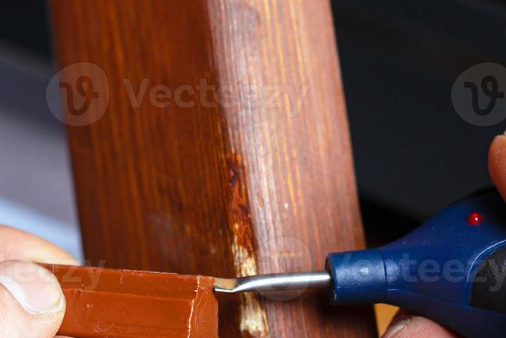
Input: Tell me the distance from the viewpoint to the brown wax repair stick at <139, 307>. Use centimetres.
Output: 26.5 centimetres.
